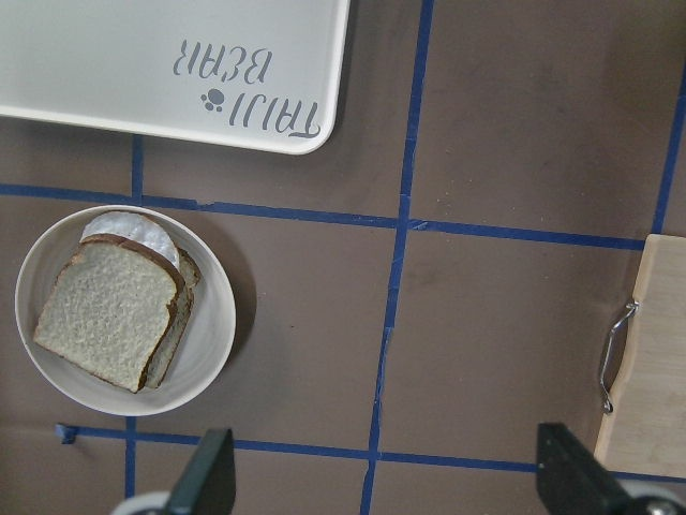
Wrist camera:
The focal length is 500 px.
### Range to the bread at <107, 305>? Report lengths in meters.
about 0.431 m

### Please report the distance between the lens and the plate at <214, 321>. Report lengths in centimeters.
about 46.7 cm

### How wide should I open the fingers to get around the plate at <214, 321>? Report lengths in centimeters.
about 20.0 cm

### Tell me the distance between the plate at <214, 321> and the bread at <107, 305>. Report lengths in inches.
about 3.7 in

